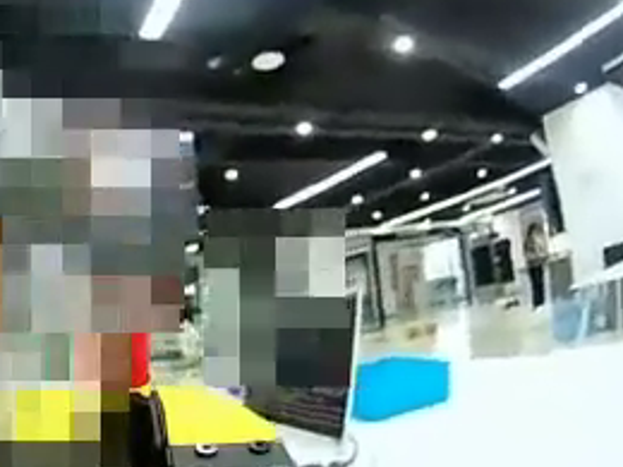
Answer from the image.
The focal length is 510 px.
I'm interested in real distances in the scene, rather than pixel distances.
Give me the direct distance from the spot at pixel 497,381 to the spot at pixel 322,343. ~21.3 in
Find the depth of the spot at pixel 540,374. ~41.2 in
Quick one: depth of the spot at pixel 497,381? ~43.5 in
Tell me: the spot at pixel 307,396 or the spot at pixel 482,374, which is nearer the camera? the spot at pixel 307,396
Who's farther from the camera here, the spot at pixel 341,398 or the spot at pixel 490,410? the spot at pixel 490,410
Compute the depth of the spot at pixel 322,343 in camera coordinates. ~32.4 in
how far apart the spot at pixel 482,374 and the spot at pixel 490,410 ~14.6 in
